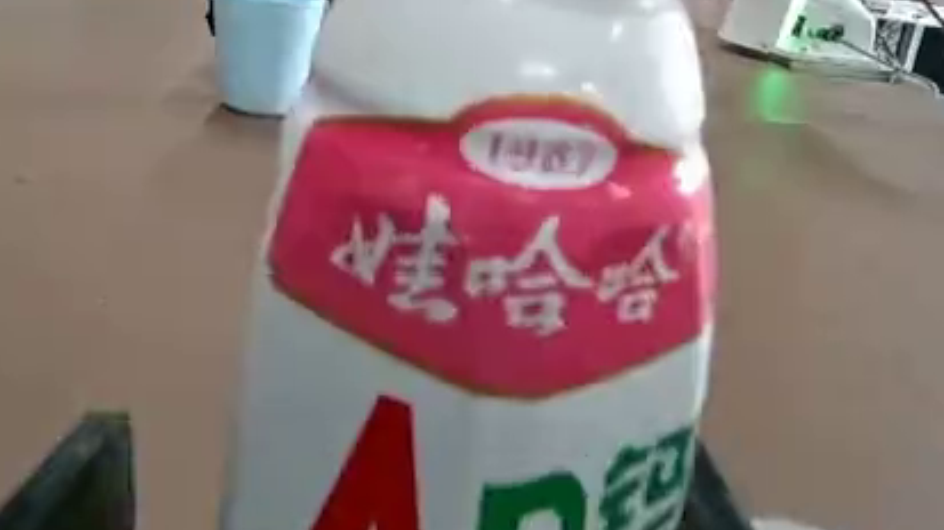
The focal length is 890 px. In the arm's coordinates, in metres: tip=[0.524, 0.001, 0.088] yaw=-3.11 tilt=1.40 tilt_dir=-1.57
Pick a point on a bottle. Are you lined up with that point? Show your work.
Bottle: at (481, 311)
Spot straight below the gripper: below the picture
Offset right in the picture ~ 0.006 m
Offset up in the picture ~ -0.053 m (as if seen from straight overhead; perspective puts the point's pixel above the landing spot)
Picture right, in the arm's axes = (cos(yaw), sin(yaw)) = (cos(-3.11), sin(-3.11)) = (-1.000, -0.032)
Picture up, in the arm's axes = (-sin(yaw), cos(yaw)) = (0.032, -1.000)
Move = offset right * picture right + offset up * picture up = 0.006 * (-1.000, -0.032) + (-0.053) * (0.032, -1.000) = (-0.008, 0.053) m
Target = tip + move = (0.524, 0.001) + (-0.008, 0.053) = (0.516, 0.054) m
Distance to move = sqrt((-0.008)**2 + 0.053**2) = 0.054 m
Lined up (within 0.02 m)? 0.054 >= 0.02, so no
